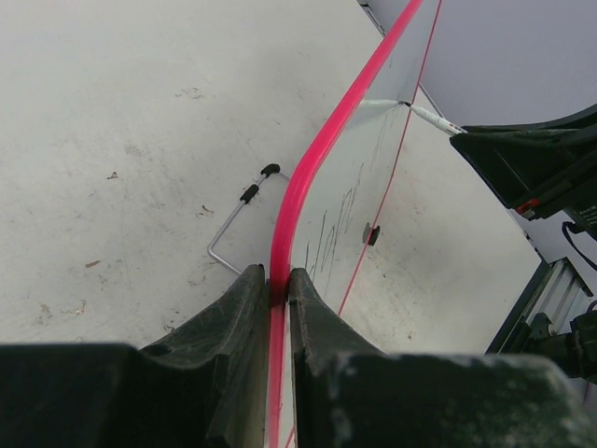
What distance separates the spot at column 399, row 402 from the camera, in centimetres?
3.1
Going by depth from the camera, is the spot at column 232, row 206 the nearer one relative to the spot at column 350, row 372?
Nope.
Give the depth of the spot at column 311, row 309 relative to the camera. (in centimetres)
9.9
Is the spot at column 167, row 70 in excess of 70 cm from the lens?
Nope.
